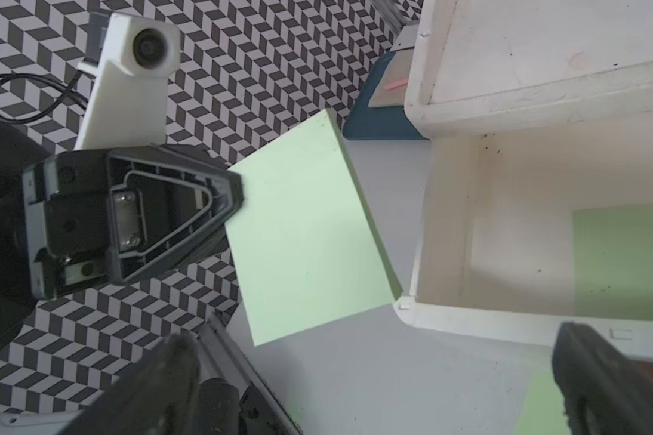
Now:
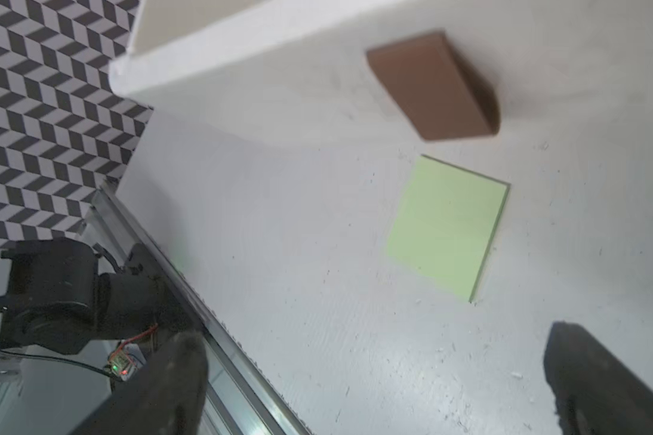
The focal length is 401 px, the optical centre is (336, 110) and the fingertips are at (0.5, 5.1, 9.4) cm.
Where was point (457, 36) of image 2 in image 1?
out of view
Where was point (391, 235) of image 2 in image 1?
[517, 426]
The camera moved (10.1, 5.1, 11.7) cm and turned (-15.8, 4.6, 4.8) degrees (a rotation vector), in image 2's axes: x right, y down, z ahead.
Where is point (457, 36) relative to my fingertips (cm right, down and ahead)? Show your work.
Same point in image 1: out of view, so can't triangulate
Depth ≈ 7.9 cm
Right of the camera = (x - centre x) * depth / focal length = (457 - 336) * 7.9 / 401 = 2.4 cm
Down from the camera = (y - centre y) * depth / focal length = (36 - 110) * 7.9 / 401 = -1.5 cm
Offset = (right, down, depth) - fingertips = (2.4, -1.5, 7.9) - (0.5, 5.1, 9.4) = (1.9, -6.6, -1.5) cm
Between the fingers? no
